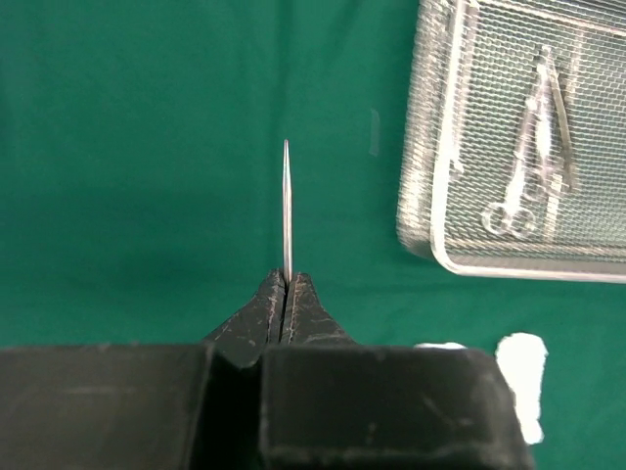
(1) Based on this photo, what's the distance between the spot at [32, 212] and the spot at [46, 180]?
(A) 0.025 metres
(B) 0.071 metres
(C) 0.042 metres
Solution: A
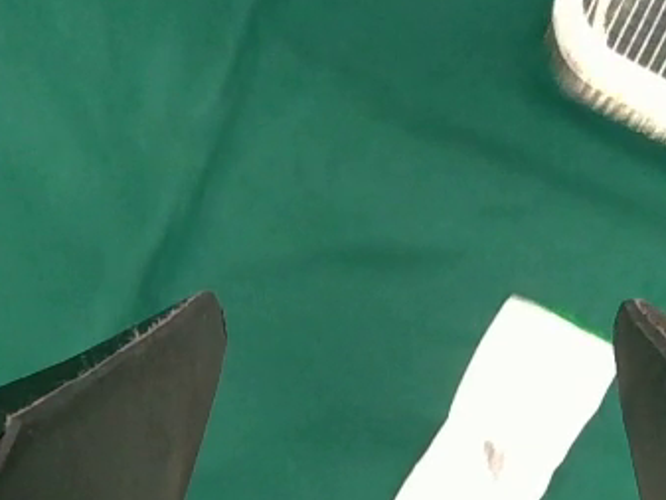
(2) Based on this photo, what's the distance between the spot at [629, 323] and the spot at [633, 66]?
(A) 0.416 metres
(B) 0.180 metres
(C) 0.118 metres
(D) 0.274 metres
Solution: B
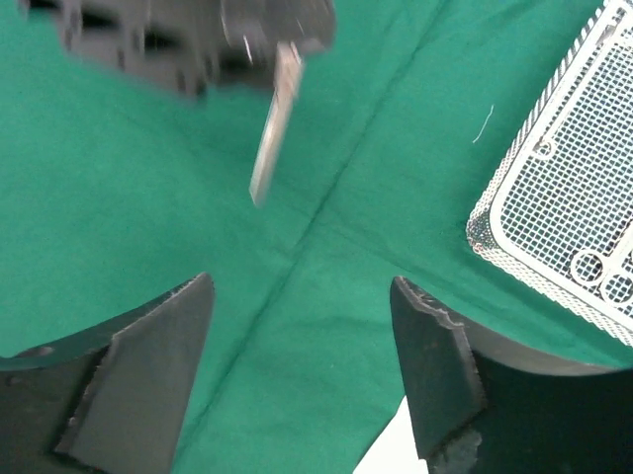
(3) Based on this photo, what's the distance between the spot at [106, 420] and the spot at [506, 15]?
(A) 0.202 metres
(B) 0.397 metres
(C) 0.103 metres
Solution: B
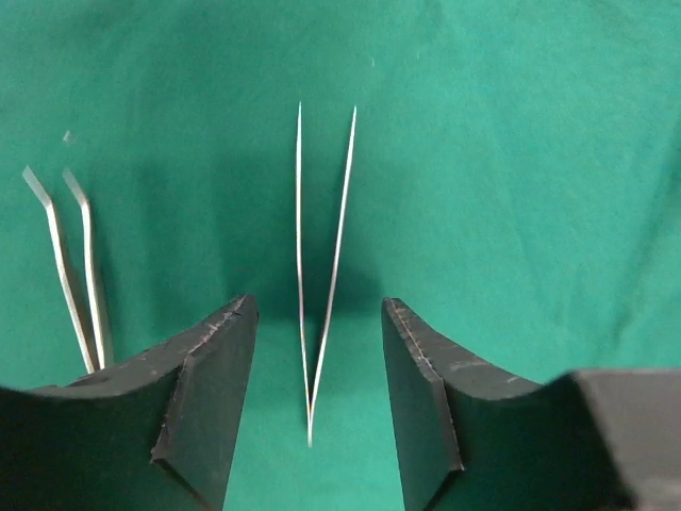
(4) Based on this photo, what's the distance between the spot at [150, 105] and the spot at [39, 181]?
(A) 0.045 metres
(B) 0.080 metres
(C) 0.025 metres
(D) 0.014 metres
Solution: A
